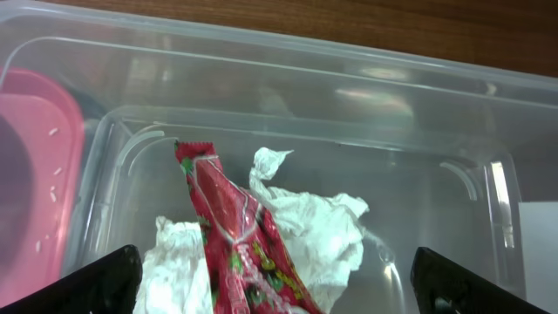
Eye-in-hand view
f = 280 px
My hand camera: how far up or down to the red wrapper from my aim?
Down: 0.051 metres
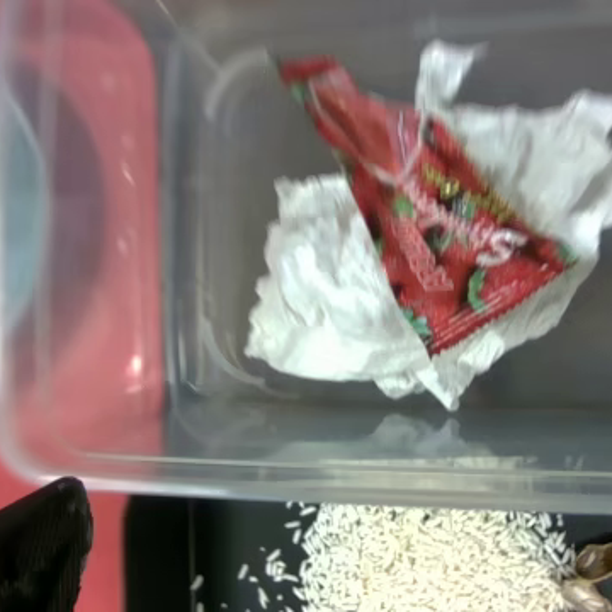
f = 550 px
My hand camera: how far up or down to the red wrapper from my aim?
Up: 0.010 metres
